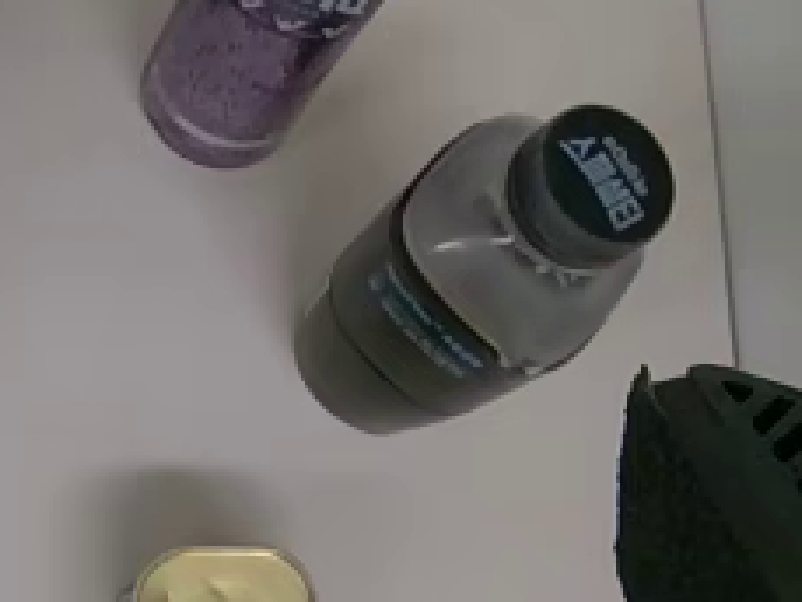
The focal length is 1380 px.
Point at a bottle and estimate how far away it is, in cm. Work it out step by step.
Pixel: (502, 257)
Endpoints: (406, 189), (572, 354)
Span in the image = √((572 - 406)² + (354 - 189)²) = 234 px
Physical span ≈ 6.4 cm
Distance = focal length · physical span / span in the image = 1380 · 6.4 / 234 = 37.7 cm
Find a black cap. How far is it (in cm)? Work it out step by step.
Pixel: (586, 183)
Endpoints: (522, 232), (656, 143)
Span in the image = √((656 - 522)² + (232 - 143)²) = 161 px
Physical span ≈ 4.2 cm
Distance = focal length · physical span / span in the image = 1380 · 4.2 / 161 = 36.0 cm
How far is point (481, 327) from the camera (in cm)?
37.7
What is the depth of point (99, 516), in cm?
45.0
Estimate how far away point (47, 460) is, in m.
0.45
